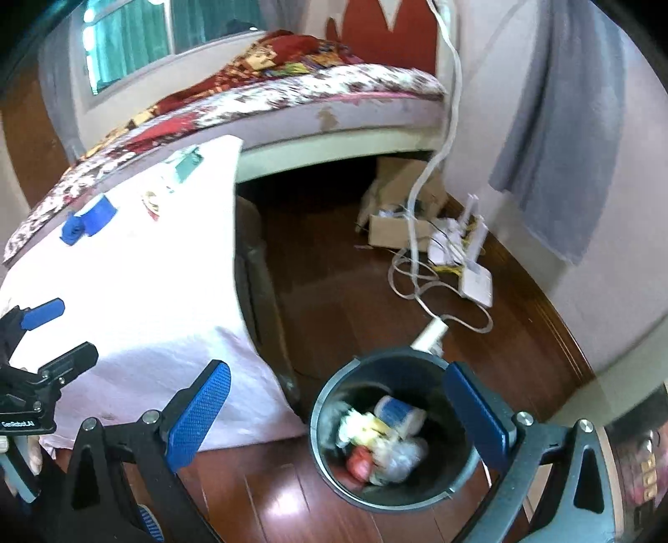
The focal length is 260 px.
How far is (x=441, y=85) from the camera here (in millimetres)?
601

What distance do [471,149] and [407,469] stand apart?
957 mm

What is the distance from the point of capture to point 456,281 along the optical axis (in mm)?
751

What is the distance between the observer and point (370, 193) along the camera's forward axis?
0.929 m

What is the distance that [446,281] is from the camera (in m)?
0.753

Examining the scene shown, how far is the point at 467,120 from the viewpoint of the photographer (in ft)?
2.200

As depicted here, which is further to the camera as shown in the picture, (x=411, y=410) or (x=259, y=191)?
(x=259, y=191)

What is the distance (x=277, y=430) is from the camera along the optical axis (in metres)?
0.439

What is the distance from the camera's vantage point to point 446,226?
2.872 feet

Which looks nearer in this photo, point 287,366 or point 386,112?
point 287,366

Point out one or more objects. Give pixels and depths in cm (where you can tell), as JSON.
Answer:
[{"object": "blue-and-white cup", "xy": [399, 412], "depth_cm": 44.3}, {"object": "cardboard box", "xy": [401, 222], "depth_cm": 78.0}, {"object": "dark round bin", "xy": [334, 472]}, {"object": "router", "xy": [476, 280], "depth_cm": 70.2}]

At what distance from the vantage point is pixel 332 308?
28.31 inches

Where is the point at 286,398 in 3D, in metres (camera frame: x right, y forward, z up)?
(-0.102, 0.481, -0.225)

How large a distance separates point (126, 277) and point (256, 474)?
488 millimetres

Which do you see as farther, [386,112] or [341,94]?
[386,112]

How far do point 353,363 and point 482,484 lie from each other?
466 mm

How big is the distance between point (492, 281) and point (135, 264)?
925 millimetres

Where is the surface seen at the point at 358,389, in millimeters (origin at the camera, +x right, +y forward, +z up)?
(39, 440, -185)
